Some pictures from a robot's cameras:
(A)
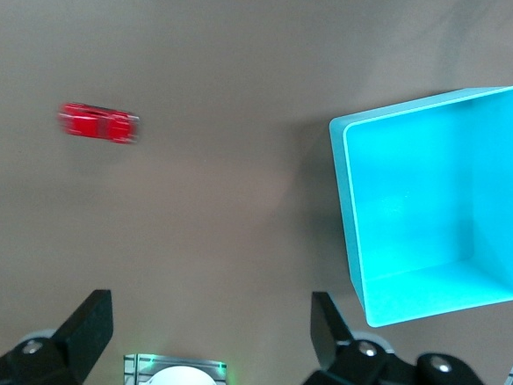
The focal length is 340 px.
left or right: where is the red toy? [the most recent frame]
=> left
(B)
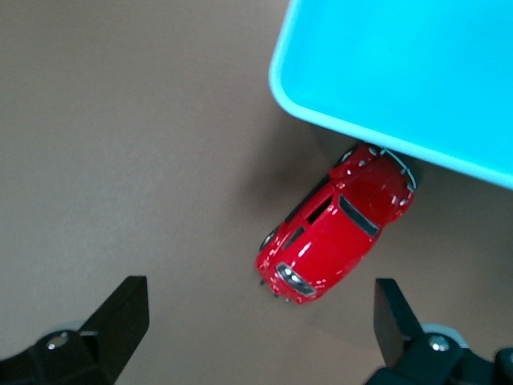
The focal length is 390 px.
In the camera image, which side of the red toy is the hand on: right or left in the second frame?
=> left
